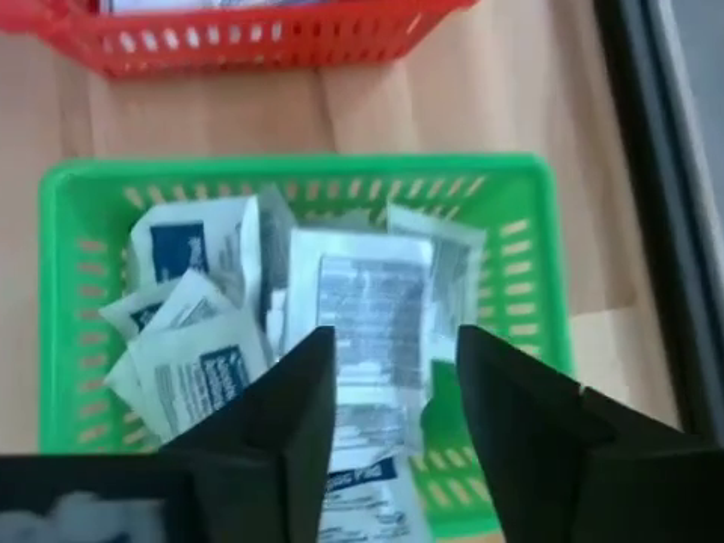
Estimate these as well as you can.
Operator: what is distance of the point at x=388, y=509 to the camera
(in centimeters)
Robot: Approx. 13.2 centimetres
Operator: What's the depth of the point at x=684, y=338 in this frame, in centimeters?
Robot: Approx. 21.0 centimetres
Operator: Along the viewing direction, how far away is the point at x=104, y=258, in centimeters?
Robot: Approx. 15.0 centimetres
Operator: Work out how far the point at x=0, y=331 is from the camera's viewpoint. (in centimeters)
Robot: Approx. 18.0 centimetres
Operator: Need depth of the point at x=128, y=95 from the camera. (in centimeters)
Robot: Approx. 19.7 centimetres
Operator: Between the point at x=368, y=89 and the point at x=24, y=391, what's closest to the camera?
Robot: The point at x=24, y=391
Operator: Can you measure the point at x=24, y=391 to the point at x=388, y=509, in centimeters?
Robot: Approx. 14.1 centimetres
